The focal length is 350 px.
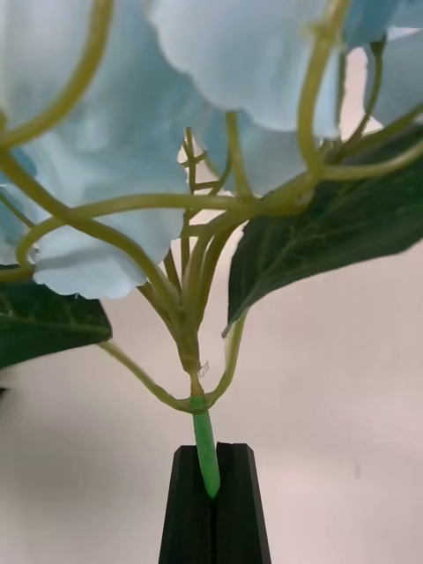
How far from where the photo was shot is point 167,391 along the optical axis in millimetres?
276

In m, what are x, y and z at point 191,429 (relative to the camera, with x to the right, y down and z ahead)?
(-0.012, 0.117, 0.276)

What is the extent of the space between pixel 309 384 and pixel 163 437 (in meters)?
0.125

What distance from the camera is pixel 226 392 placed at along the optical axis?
0.874 feet

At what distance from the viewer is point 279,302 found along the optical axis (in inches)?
9.88

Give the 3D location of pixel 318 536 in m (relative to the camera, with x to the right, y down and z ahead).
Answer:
(0.086, 0.196, 0.265)

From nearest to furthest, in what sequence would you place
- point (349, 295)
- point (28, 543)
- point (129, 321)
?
point (349, 295) → point (129, 321) → point (28, 543)

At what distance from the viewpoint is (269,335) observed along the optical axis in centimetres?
25.5

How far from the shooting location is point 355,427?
0.250 m

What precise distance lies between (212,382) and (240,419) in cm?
3.5

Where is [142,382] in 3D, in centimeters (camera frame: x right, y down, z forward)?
(-5.2, 8.0, 28.0)

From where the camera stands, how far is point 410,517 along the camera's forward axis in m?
0.250

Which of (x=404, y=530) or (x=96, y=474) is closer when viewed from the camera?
(x=404, y=530)

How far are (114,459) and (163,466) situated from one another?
44 millimetres

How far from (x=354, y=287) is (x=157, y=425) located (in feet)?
0.613

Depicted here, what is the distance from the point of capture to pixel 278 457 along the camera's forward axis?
26.4cm

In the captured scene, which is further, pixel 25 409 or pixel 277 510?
pixel 25 409

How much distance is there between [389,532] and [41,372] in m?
0.302

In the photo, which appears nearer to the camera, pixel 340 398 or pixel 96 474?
pixel 340 398

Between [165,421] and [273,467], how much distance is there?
92 mm

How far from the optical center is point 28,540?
0.321 m

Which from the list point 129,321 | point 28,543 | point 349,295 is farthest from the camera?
point 28,543

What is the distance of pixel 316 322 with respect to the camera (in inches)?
9.74
